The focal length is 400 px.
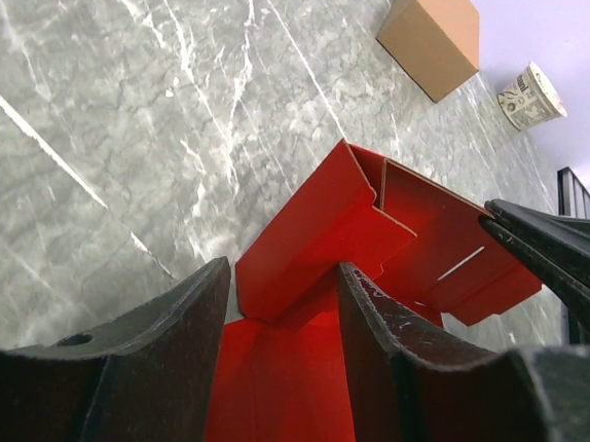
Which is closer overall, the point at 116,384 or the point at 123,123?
the point at 116,384

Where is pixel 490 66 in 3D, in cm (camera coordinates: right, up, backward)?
(30.6, 24.1, -62.2)

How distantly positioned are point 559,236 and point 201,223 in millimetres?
148

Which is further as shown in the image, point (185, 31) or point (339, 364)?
point (185, 31)

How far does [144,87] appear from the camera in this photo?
0.196m

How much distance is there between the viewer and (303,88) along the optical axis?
0.924 ft

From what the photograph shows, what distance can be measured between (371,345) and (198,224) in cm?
12.0

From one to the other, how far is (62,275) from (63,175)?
1.60 inches

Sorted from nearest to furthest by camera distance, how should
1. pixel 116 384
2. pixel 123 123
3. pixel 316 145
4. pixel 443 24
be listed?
pixel 116 384 → pixel 123 123 → pixel 316 145 → pixel 443 24

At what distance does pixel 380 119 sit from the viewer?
0.332 metres

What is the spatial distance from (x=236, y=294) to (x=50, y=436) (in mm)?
124

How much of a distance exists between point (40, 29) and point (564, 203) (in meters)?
0.667

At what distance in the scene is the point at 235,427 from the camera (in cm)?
14.8

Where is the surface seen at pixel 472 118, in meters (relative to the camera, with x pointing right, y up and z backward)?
(0.211, 0.122, -0.476)

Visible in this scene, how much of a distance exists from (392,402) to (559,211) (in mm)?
634

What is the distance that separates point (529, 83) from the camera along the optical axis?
0.540 m

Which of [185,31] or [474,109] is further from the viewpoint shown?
[474,109]

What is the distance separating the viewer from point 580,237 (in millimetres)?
160

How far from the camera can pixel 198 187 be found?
7.55 inches

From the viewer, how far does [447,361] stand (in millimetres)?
62

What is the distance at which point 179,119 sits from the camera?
20.2 centimetres

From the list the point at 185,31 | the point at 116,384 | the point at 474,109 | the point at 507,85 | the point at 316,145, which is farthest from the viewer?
the point at 507,85

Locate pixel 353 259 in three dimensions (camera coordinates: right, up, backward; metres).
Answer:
(0.021, -0.014, -0.146)
